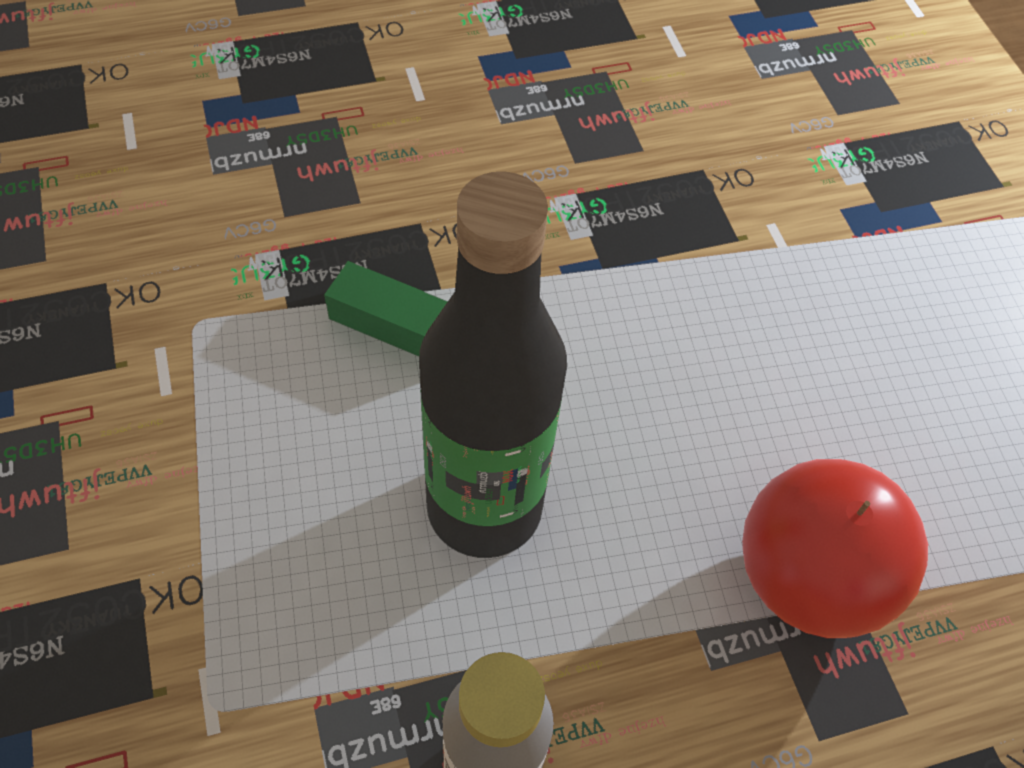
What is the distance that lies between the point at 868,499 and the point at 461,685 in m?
0.210

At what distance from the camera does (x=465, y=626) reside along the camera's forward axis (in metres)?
0.509

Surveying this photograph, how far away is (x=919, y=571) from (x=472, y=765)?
0.723ft

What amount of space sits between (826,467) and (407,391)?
22.4 centimetres

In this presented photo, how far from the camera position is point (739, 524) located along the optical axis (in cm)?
54.4

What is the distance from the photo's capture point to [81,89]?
26.90 inches

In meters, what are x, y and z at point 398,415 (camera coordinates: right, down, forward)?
(-0.061, 0.017, 0.568)

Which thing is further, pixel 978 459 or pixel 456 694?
pixel 978 459

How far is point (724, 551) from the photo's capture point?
1.759ft

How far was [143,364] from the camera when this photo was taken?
0.578 m

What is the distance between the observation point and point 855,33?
74.7 centimetres

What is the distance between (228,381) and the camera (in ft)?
1.884

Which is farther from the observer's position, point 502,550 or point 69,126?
point 69,126

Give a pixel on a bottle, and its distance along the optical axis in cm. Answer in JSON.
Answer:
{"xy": [497, 716], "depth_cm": 36.3}

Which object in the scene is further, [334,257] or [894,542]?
[334,257]

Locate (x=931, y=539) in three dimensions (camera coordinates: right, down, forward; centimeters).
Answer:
(21.7, 8.0, 54.5)

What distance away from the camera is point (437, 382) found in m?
0.410

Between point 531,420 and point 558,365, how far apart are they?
0.080ft
